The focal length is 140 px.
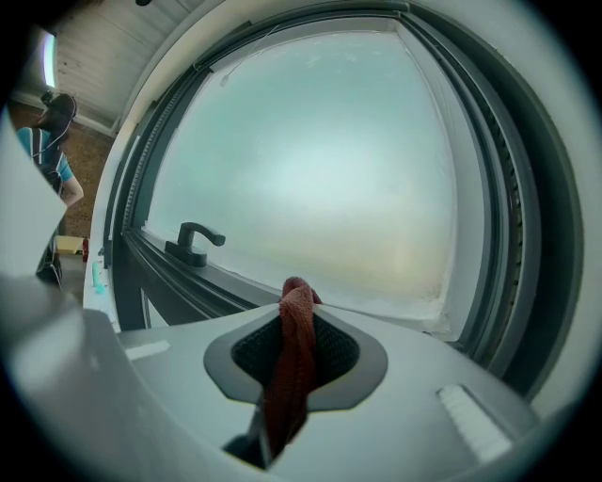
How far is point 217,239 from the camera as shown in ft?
0.510

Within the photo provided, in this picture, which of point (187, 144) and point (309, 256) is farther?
point (187, 144)

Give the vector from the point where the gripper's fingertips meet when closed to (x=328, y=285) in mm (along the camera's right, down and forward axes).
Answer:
(40, 3, 51)

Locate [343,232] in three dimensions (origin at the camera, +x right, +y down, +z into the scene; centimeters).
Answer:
(4.9, -0.6, 15.8)

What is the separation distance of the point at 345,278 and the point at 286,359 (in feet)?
0.336

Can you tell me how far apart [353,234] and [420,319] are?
12.4 centimetres

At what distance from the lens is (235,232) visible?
0.672 ft

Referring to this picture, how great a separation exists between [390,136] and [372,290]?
0.195m

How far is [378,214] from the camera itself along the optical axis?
0.148 m

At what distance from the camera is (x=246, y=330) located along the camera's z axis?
6.3 cm

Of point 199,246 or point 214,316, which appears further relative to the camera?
point 199,246

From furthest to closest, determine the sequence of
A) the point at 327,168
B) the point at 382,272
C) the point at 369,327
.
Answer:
the point at 327,168 > the point at 382,272 > the point at 369,327

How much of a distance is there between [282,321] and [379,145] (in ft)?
0.712

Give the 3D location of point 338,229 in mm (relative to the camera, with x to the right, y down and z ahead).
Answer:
(43, -9, 161)

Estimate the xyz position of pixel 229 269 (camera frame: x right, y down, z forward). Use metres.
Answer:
(-0.110, 0.051, 0.204)

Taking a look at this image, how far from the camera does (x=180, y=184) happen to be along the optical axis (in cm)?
28.5

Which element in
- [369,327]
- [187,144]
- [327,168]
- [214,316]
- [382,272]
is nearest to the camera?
[369,327]

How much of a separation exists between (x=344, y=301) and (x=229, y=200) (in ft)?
0.737

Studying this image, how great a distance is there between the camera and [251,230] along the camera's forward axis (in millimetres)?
196

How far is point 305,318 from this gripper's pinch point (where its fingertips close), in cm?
2.4

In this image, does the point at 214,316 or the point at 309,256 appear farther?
the point at 309,256

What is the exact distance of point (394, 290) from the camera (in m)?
0.135

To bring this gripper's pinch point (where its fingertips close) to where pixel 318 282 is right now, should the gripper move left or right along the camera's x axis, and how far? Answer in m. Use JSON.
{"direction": "right", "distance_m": 0.028}

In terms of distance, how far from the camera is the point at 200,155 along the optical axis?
10.45 inches

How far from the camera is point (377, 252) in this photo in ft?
0.476

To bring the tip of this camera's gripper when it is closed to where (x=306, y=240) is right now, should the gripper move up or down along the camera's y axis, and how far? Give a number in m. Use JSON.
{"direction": "up", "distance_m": 0.049}

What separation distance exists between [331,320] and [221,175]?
276mm
